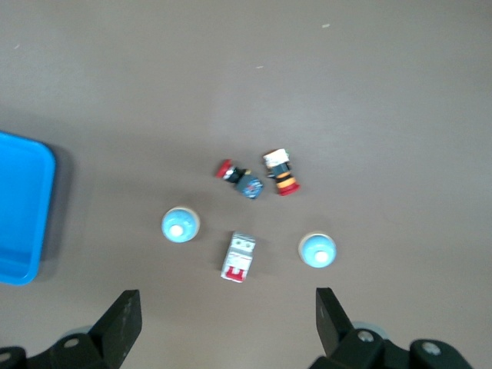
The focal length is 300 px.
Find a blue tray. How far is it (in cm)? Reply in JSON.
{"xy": [26, 161], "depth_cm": 51.8}
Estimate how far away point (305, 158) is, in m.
0.524
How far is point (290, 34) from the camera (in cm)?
48.8
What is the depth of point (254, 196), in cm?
50.8
